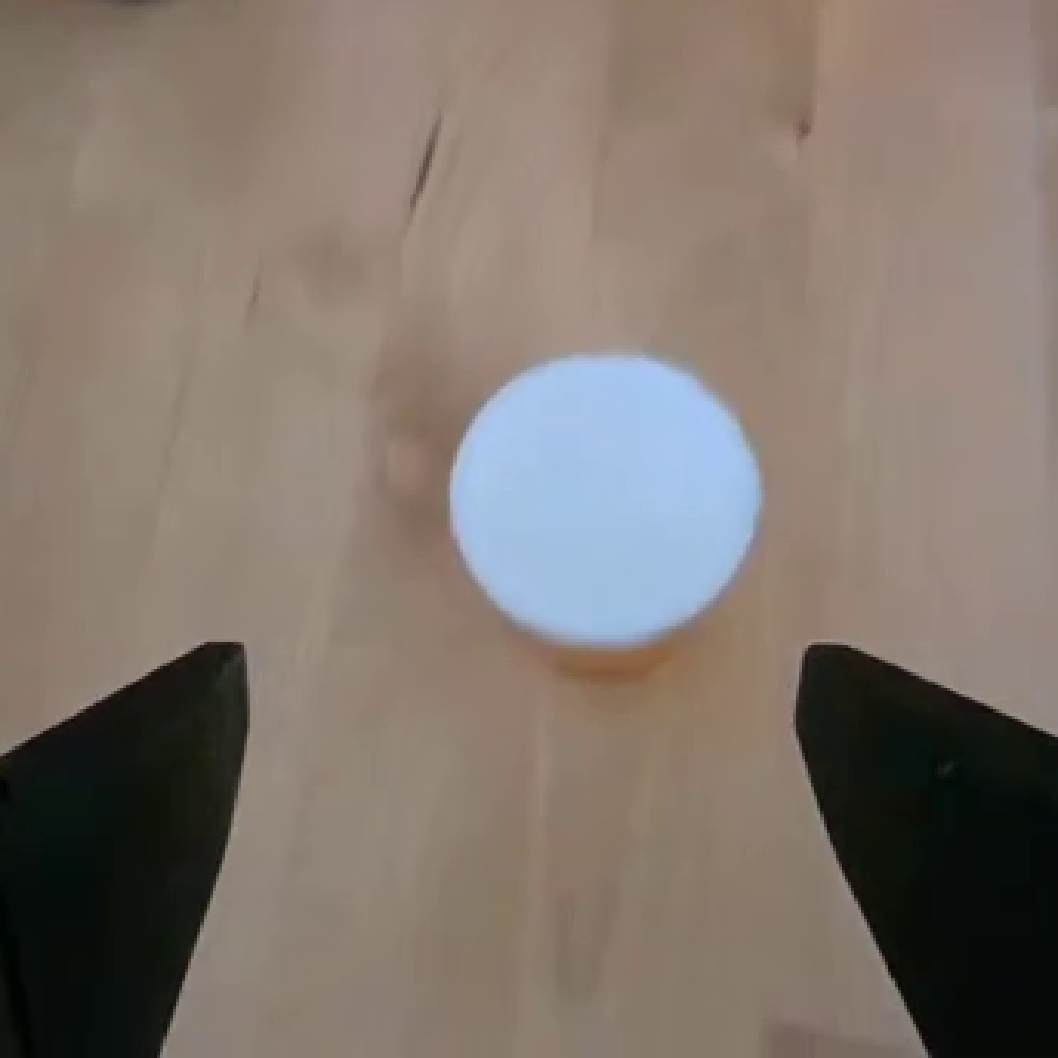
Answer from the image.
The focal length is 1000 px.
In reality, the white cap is 4.2 cm wide.
